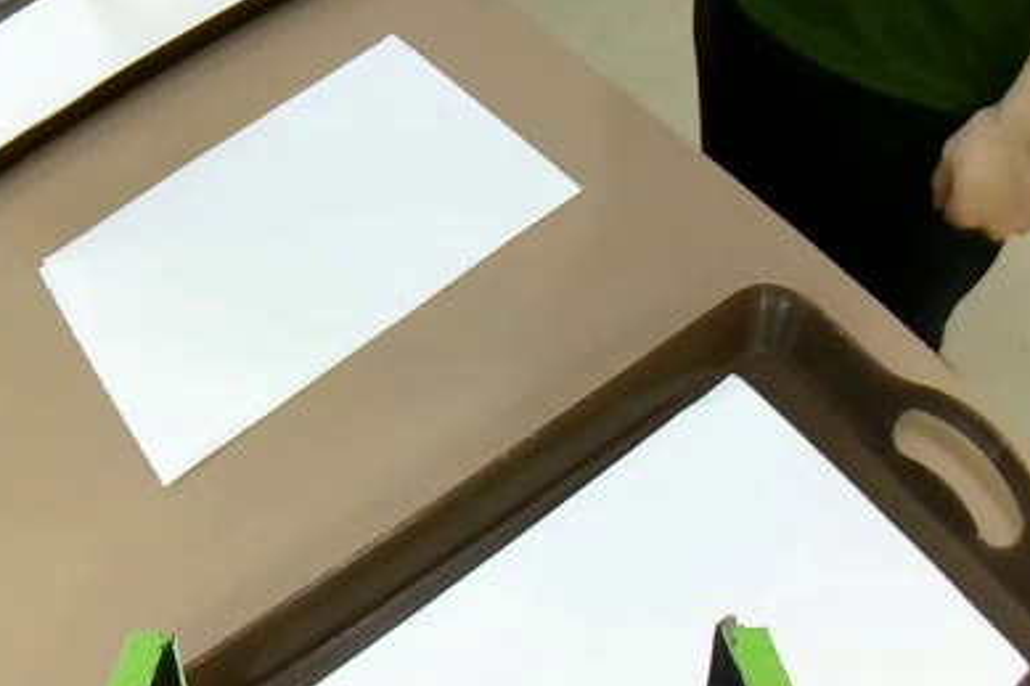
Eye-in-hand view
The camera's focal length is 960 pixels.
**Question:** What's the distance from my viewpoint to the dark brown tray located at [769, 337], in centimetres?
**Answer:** 46.8 centimetres

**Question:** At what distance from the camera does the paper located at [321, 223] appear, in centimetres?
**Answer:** 58.5 centimetres

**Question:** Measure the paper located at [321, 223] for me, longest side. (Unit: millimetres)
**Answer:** 299 millimetres

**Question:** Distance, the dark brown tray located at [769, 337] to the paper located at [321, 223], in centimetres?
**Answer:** 27.8 centimetres

